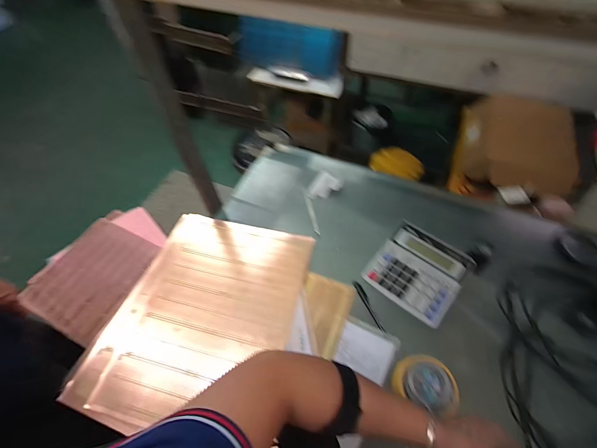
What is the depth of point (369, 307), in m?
0.581
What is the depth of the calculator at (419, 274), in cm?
60.3
